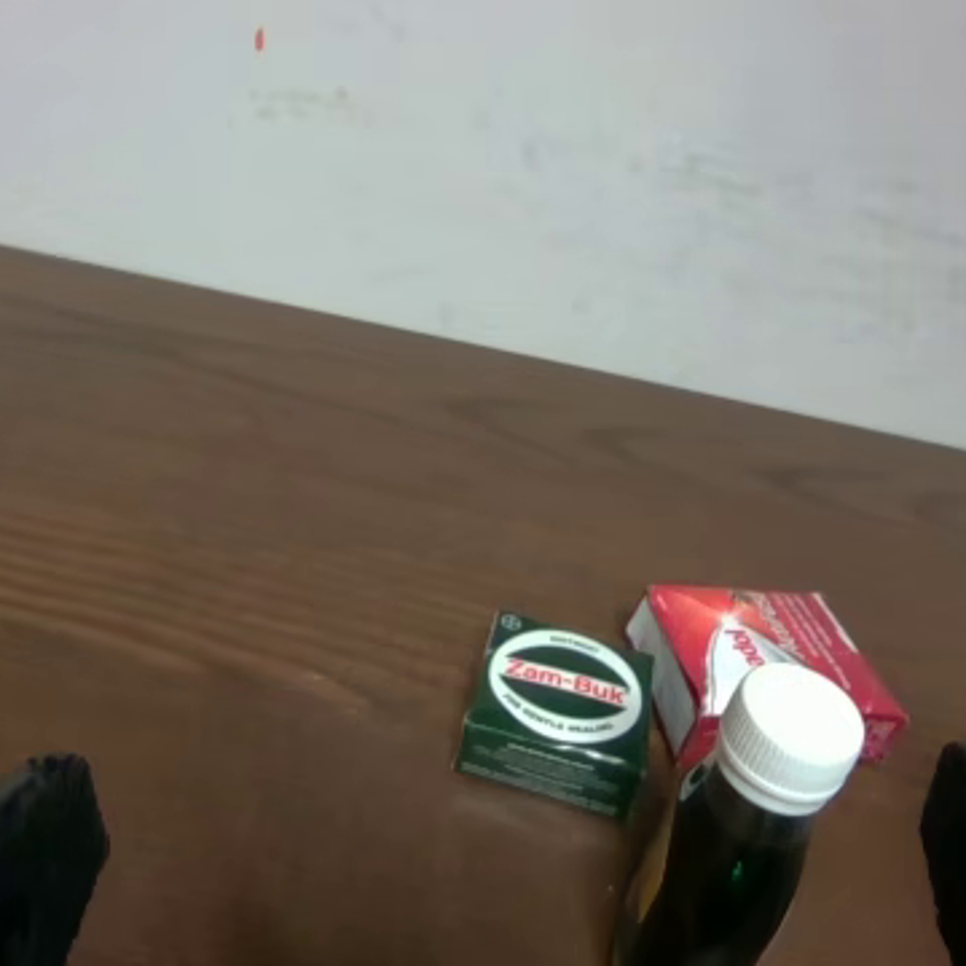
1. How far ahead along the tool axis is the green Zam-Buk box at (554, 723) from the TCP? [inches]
6.2
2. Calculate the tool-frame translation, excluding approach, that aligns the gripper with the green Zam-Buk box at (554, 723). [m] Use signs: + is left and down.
-0.021, 0.128
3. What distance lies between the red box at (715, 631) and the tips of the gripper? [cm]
25.5
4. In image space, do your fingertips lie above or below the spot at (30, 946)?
Above
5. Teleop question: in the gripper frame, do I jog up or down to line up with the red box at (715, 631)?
down
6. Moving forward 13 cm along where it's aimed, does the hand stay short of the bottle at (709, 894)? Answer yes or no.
No
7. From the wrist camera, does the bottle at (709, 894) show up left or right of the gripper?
right
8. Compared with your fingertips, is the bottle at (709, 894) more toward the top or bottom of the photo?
Bottom
